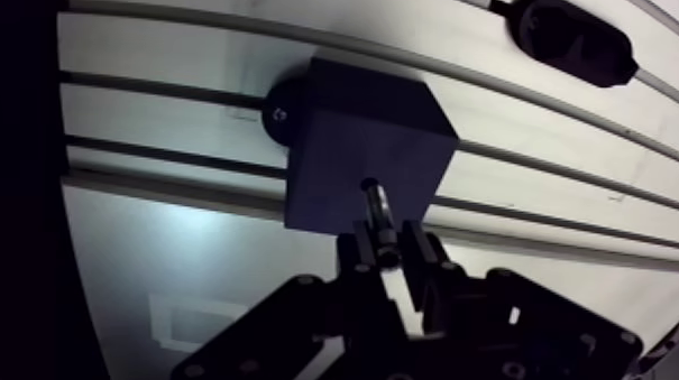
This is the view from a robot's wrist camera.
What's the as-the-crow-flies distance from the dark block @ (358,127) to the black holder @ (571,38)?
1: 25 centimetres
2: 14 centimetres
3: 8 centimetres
2
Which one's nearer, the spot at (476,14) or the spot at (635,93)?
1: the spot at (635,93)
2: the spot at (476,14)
2
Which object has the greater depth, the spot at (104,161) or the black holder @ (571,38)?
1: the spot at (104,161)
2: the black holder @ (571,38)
1
